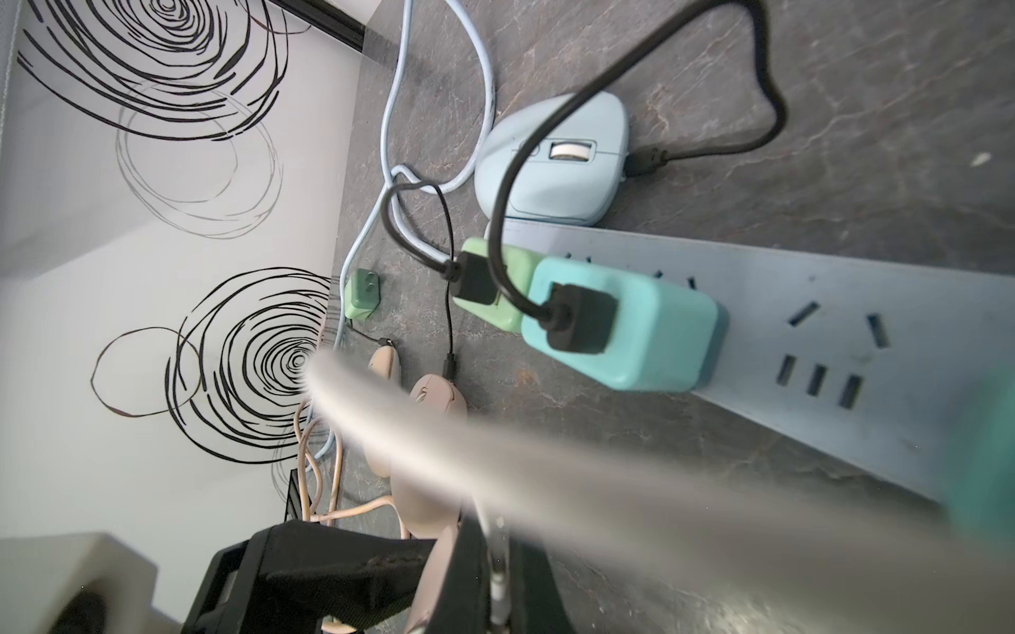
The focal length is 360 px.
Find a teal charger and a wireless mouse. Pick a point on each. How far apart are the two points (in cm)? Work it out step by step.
Teal charger: at (657, 353), depth ≈ 8.1 cm
Wireless mouse: at (572, 173), depth ≈ 16.2 cm
Difference across the image ≈ 6.8 cm
Depth difference = 16.2 - 8.1 = 8.1 cm
Distance = sqrt(difference across the image^2 + depth difference^2) = sqrt(6.8^2 + 8.1^2) = 10.6 cm
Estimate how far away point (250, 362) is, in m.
0.585
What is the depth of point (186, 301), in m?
0.530
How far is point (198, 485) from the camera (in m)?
0.556
